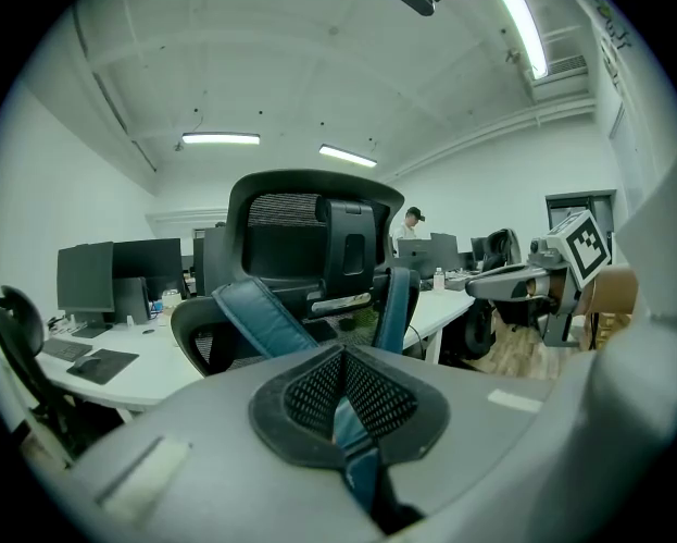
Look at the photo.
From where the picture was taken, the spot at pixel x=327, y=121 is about 7 ft away.
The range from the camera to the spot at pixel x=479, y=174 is 6 ft.
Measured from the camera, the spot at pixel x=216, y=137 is 5 ft away.
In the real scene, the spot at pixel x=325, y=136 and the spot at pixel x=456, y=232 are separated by 10 ft, point to point.
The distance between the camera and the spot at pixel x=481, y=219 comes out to 7 ft.
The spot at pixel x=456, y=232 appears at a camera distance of 8 ft.
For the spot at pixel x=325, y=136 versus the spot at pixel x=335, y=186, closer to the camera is the spot at pixel x=335, y=186.
